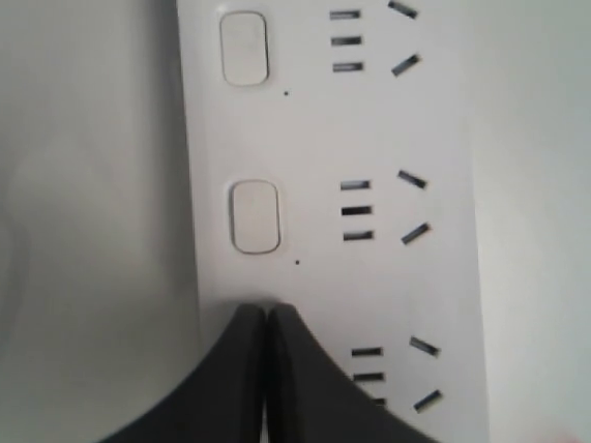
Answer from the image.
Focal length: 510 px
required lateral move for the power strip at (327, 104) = right
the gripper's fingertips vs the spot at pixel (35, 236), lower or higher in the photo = lower
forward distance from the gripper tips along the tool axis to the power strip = 1.0 in
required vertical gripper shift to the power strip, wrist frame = up by 2.3 in
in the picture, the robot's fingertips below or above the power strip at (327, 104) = below
